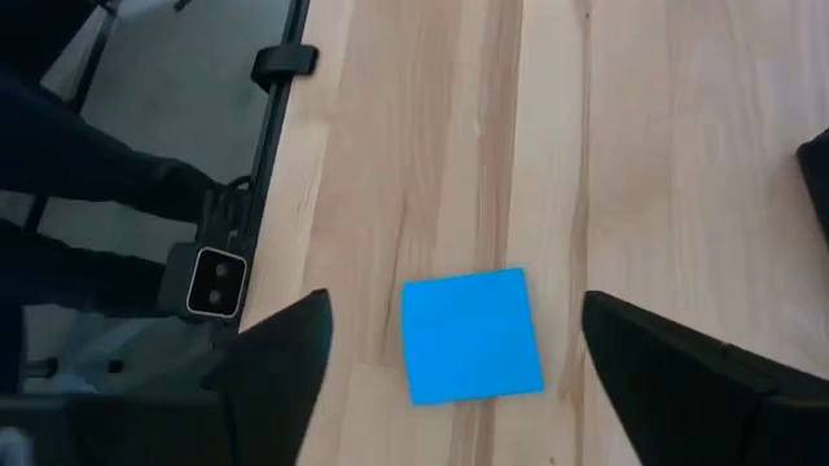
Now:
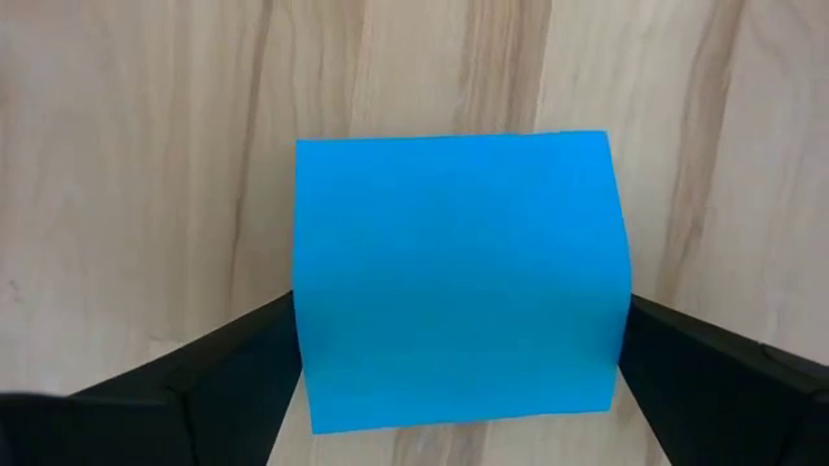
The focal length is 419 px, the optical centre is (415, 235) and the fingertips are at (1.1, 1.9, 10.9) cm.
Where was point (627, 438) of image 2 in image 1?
[563, 409]
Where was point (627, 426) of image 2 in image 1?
[564, 403]
